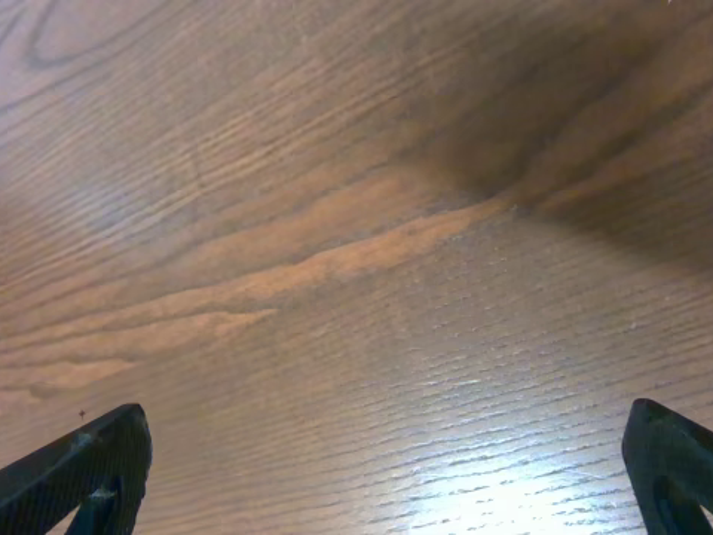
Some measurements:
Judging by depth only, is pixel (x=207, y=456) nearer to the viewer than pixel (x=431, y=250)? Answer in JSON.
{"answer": false}
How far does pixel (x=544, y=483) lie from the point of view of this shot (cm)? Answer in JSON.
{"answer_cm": 19.4}
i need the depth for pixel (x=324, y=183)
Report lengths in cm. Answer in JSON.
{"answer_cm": 24.7}
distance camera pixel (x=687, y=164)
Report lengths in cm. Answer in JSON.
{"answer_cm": 17.8}
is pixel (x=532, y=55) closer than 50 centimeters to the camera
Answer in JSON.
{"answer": true}
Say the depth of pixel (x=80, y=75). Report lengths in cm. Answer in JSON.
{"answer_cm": 33.3}
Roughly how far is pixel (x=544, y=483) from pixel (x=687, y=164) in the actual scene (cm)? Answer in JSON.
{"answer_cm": 14.0}
